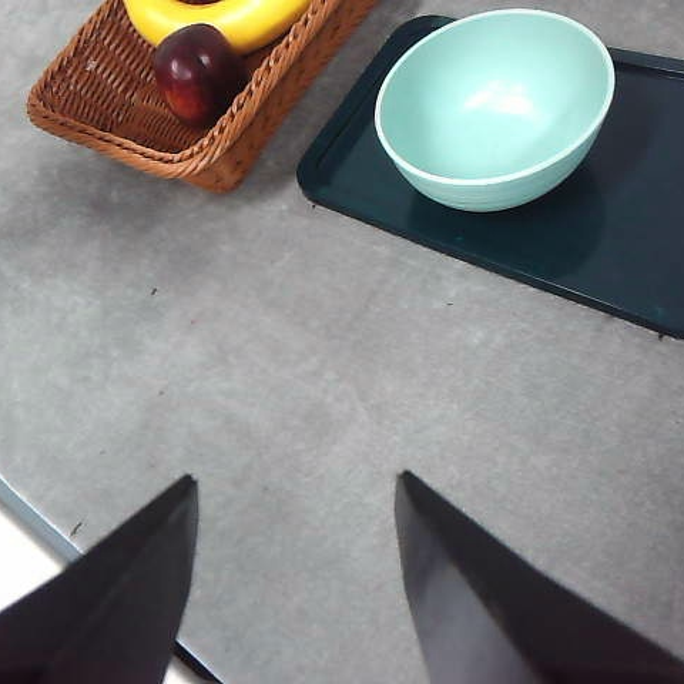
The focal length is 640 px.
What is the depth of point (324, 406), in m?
0.354
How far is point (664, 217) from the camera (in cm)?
33.5
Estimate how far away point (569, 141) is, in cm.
35.6
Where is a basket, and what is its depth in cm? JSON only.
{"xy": [97, 99], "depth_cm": 50.2}
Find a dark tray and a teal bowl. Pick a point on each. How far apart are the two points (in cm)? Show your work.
Dark tray: at (634, 238), depth ≈ 33.6 cm
Teal bowl: at (489, 113), depth ≈ 39.2 cm
Gap in the image plane ≈ 10.3 cm
Depth gap = 39.2 - 33.6 = 5.6 cm
Straight-line distance = √(gap in the image plane² + depth gap²) = √(10.3² + 5.6²) = 11.7 cm
